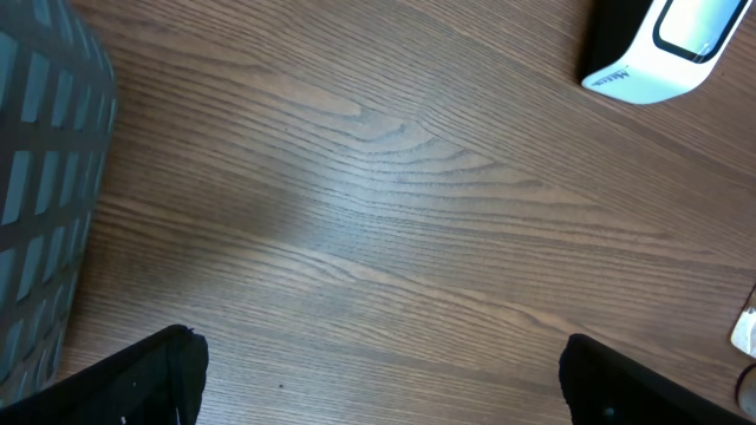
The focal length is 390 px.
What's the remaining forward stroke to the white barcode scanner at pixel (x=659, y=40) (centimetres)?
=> ~25.9 cm
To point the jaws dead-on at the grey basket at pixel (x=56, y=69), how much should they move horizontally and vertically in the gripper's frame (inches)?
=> 5.0 in to the left, 2.3 in up
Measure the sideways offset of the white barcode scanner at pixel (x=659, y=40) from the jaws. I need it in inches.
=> 8.7 in to the right
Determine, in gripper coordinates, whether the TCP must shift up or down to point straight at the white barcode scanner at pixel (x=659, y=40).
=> up
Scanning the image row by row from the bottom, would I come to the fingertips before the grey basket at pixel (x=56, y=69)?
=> yes
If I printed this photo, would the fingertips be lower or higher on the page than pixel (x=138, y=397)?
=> higher
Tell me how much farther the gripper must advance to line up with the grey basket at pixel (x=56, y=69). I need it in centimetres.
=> ~8.8 cm
